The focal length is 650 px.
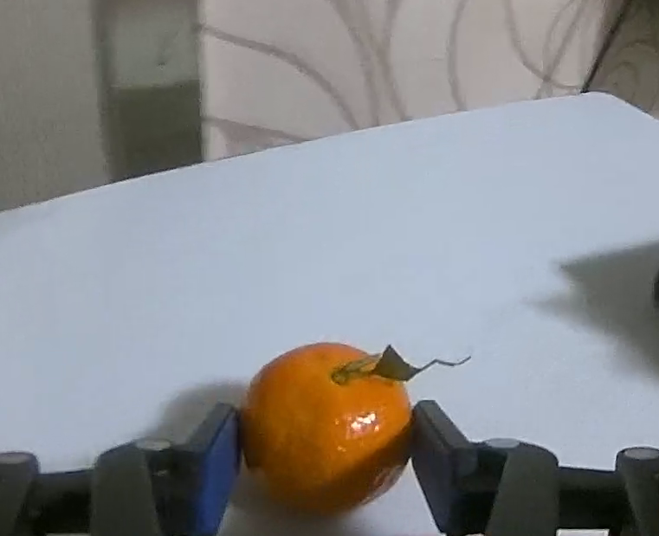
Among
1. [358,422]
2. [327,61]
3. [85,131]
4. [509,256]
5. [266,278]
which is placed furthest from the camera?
[327,61]

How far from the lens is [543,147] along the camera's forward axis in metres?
0.353

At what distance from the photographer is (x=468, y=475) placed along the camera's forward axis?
0.344ft

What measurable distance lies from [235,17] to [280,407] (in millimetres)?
340

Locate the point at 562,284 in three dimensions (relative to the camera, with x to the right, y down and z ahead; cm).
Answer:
(9.4, 0.7, 24.9)

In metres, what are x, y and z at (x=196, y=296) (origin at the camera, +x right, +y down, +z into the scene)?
(-0.048, 0.010, 0.231)

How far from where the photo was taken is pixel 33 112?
322 mm

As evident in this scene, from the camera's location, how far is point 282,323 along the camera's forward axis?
22.3 cm

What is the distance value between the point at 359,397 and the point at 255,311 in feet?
0.332

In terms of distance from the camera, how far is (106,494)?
83 mm

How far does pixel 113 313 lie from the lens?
221 millimetres

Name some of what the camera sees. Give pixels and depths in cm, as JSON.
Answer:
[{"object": "white table", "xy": [54, 291], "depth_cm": 22.8}, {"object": "small mandarin", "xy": [325, 423], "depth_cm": 12.7}]

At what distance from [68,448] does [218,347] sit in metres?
0.061

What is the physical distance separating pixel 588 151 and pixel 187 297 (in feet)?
0.824

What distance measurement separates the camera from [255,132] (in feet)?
1.521

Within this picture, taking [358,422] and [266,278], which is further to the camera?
[266,278]

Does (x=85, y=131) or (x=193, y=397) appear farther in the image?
(x=85, y=131)

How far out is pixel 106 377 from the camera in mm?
196
